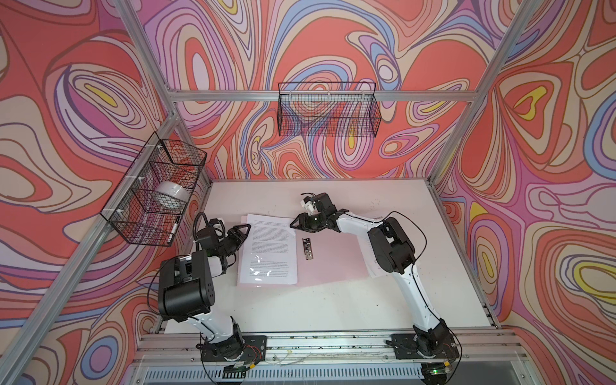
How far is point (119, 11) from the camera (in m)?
0.699
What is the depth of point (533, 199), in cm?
70.8
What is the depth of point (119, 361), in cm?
67.5
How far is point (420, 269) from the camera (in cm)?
92.7
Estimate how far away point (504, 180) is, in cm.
80.7
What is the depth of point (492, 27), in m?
0.779
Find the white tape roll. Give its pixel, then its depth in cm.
(172, 194), 74.4 cm
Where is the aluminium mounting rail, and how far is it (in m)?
(153, 348), 0.755 m
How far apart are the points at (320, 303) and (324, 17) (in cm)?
97.1
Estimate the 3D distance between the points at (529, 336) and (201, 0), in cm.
144.8
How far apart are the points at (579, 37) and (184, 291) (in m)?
1.102
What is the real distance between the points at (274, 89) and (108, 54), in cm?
50.5
